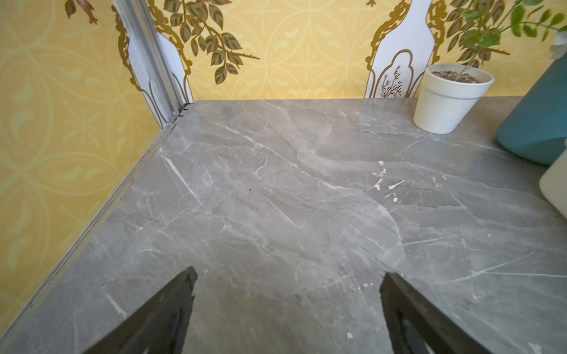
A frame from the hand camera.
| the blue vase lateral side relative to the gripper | right |
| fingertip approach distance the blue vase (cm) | 21.5 |
